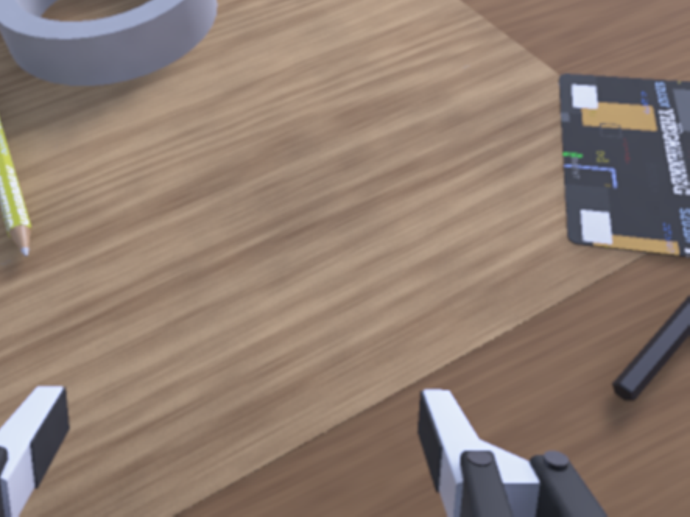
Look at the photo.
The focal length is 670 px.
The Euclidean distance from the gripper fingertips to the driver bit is 4.5 in.
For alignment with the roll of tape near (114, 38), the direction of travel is left.
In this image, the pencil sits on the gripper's left.
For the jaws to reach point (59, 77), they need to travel 3.4 in to the left, 2.6 in up and 5.9 in forward.
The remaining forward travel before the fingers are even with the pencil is 4.0 in.
